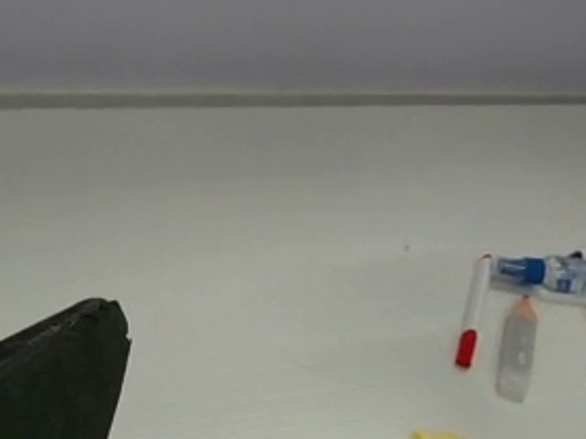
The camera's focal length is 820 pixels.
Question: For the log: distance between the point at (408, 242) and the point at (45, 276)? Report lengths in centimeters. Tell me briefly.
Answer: distance from the point at (408, 242) to the point at (45, 276) is roughly 28.4 centimeters

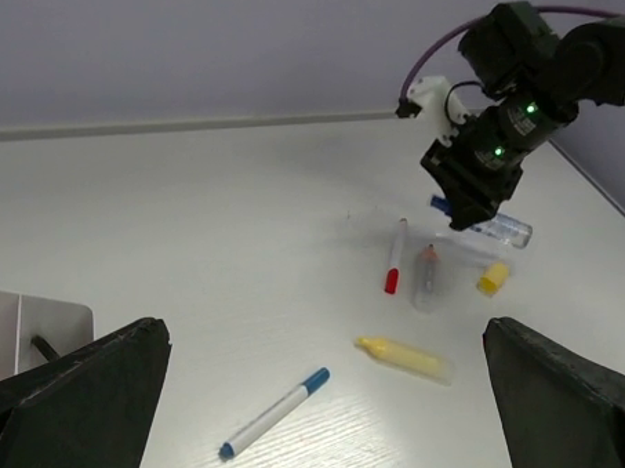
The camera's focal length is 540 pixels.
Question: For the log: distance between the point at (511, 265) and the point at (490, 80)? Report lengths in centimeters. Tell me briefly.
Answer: distance from the point at (511, 265) to the point at (490, 80) is roughly 27.2 centimeters

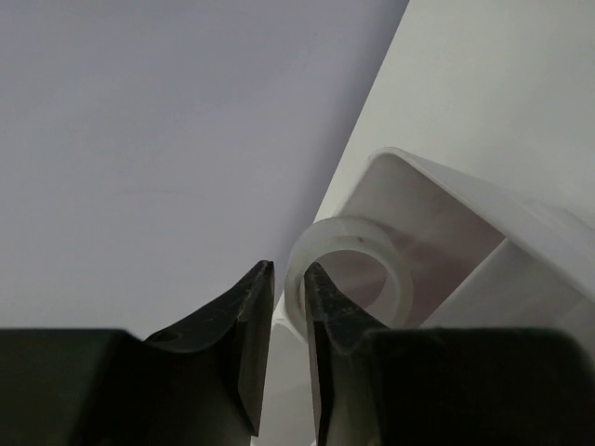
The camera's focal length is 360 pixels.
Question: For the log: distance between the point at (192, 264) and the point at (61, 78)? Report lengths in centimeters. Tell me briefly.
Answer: distance from the point at (192, 264) to the point at (61, 78) is roughly 21.4 centimeters

